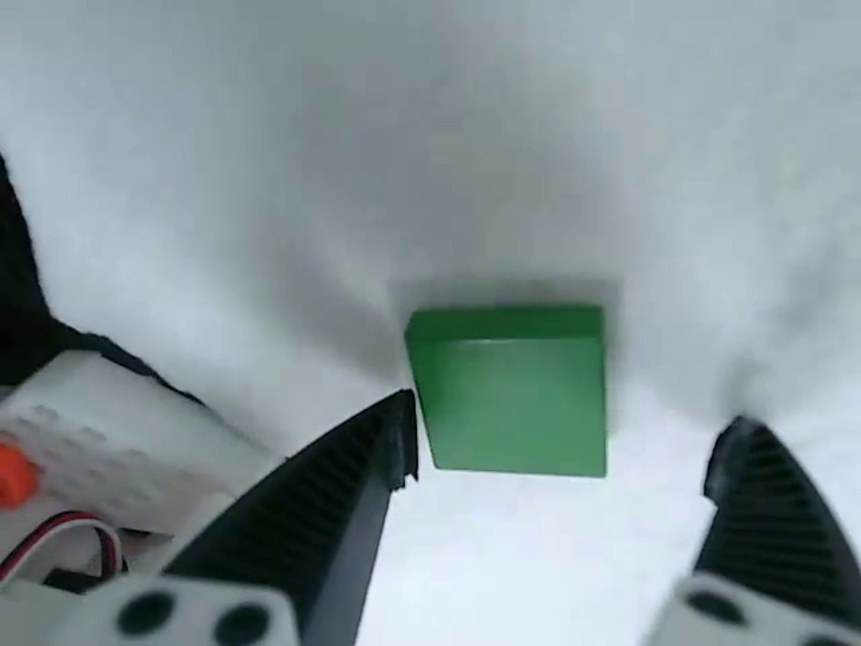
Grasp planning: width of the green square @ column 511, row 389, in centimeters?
About 3.5 cm.
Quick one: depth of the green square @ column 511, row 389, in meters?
About 0.113 m.
